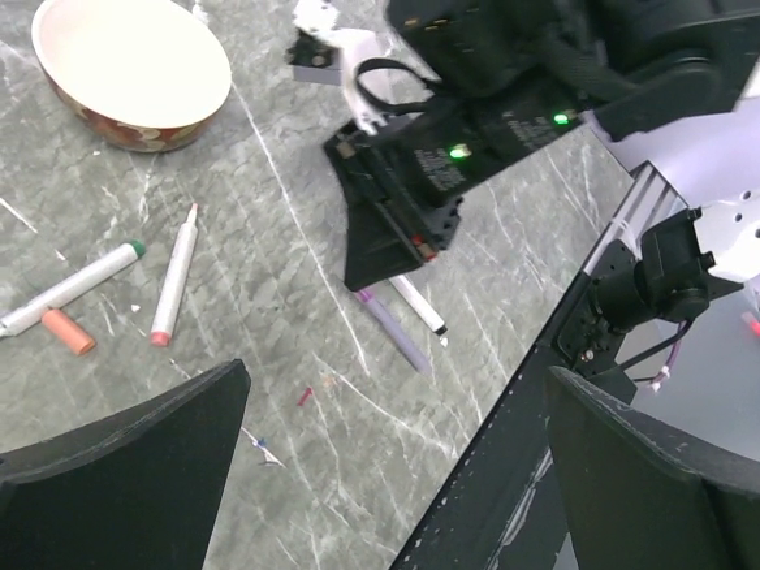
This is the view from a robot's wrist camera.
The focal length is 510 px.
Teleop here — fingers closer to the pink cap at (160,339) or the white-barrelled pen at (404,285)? Pretty sure it's the pink cap.
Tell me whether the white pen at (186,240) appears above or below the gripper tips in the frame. In the frame, the white pen at (186,240) is above the gripper tips.
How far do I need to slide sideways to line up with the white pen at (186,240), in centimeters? From here, 16.2 cm to the left.
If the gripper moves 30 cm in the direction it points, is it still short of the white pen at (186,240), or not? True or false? false
